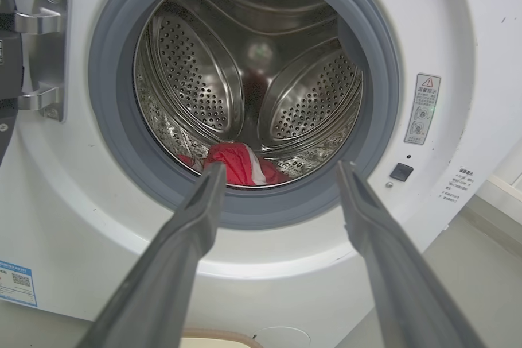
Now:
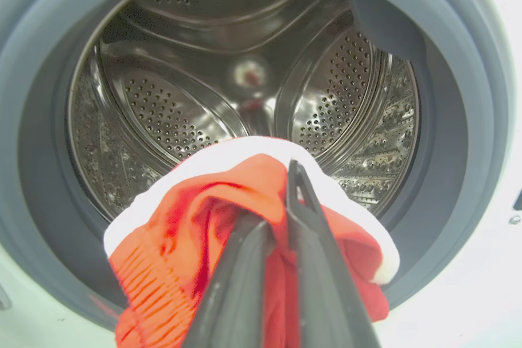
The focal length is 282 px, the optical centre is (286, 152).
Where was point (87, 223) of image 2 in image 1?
[129, 95]
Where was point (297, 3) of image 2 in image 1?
[315, 15]
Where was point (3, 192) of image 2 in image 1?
[112, 46]
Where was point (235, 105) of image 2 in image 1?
[241, 73]
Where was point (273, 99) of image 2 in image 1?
[270, 79]
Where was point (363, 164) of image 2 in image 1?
[320, 154]
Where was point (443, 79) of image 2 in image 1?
[369, 80]
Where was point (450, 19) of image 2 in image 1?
[376, 48]
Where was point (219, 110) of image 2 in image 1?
[227, 72]
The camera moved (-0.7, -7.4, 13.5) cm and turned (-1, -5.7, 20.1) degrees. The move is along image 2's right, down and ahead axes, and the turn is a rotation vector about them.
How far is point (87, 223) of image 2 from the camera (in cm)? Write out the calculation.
In image 1: (129, 95)
Lens distortion: small
Without the rotation = (129, 95) rotated by (1, 5.7, -20.1) degrees = (153, 143)
Parallax in y = 143 - 223 = -80 px
Pixels from centre = 143 - 152 = -9 px
Depth = (focal length × move down - pixels from centre × move ahead) / parallax = (282 × (-7.4) - (-9) × 13.5) / (-80) = (-2086.8 - (-121.5)) / (-80) = -1965.3 / (-80) = 24.6 cm
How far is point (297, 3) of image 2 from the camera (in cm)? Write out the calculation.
In image 1: (315, 15)
Lens distortion: small
Without the rotation = (315, 15) rotated by (1, 5.7, -20.1) degrees = (293, 1)
Parallax in x = 293 - 297 = -4 px, too small to triangulate
Depth by eye ≈ 47.4 cm
